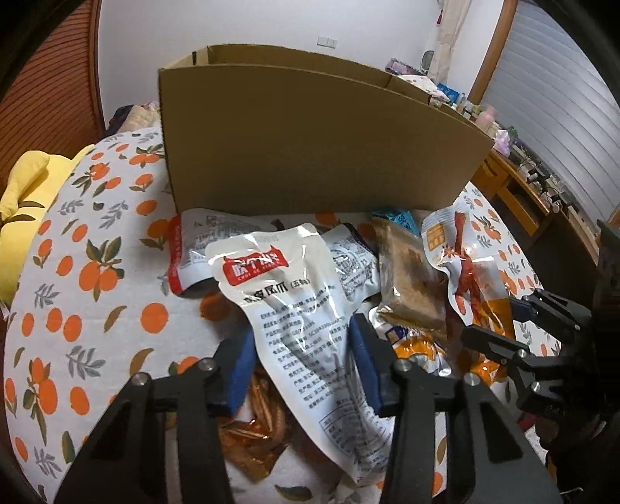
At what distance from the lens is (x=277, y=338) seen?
0.111 meters

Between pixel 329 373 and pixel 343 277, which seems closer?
pixel 329 373

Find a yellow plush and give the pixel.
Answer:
(23,201)

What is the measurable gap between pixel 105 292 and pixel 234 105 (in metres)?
0.154

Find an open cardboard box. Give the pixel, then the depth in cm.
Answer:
(310, 143), 15.0 cm

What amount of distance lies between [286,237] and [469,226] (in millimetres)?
153

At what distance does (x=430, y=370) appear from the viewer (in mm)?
129

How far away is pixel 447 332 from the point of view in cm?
16.6

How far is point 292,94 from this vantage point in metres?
0.115

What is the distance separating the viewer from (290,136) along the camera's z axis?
141mm

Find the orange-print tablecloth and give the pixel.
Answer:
[77, 271]

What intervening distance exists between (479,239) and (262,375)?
0.316 metres

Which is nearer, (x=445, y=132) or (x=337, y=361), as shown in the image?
(x=337, y=361)

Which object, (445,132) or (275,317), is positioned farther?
(445,132)

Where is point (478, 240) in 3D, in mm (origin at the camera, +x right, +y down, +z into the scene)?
(235, -23, 266)

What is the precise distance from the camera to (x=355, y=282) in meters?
0.161

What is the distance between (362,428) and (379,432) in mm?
10

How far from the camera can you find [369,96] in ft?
0.408

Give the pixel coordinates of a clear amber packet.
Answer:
(255,430)

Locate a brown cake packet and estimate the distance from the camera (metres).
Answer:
(406, 279), 0.156 metres

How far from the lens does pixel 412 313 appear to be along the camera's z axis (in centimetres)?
13.9

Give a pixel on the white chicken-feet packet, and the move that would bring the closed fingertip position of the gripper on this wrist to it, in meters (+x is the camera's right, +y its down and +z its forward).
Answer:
(294, 302), offset (-0.007, -0.011, -0.008)

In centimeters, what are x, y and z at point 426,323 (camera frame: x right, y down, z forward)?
(8.0, 4.4, 14.2)
